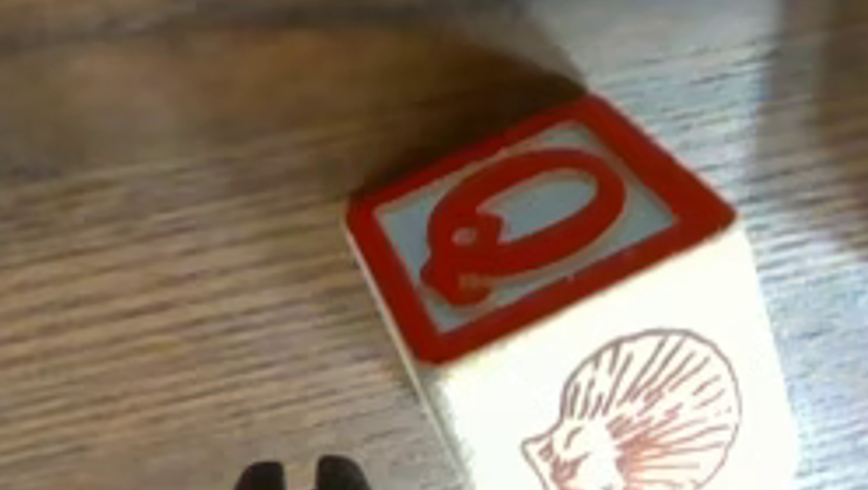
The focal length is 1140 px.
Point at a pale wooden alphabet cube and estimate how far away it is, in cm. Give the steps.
Position in the image: (554, 253)
Edges: (432, 412), (750, 266)
Span in the image = √((750 - 432)² + (412 - 266)²) = 350 px
Physical span ≈ 2.9 cm
Depth = focal length × physical span / span in the image = 1140 × 2.9 / 350 = 9.4 cm
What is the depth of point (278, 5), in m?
0.109
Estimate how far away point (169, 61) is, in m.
0.109
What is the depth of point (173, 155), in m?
0.113
